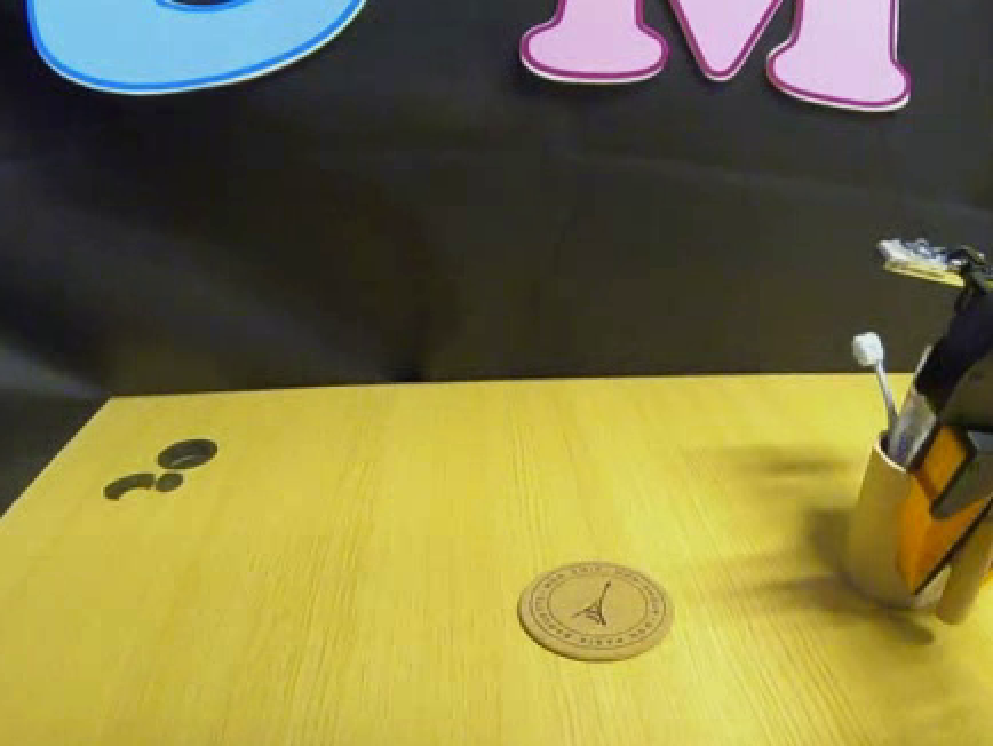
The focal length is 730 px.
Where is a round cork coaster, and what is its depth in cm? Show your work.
Location: (596, 607)
Endpoints: (520, 610), (669, 610)
Apparent size = 669 - 520 = 149 px
Real size ≈ 8.8 cm
Distance from the camera = focal length · real size / apparent size = 730 · 8.8 / 149 = 43.1 cm
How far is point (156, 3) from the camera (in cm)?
38.9
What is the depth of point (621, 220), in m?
0.60
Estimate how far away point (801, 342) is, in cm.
70.4
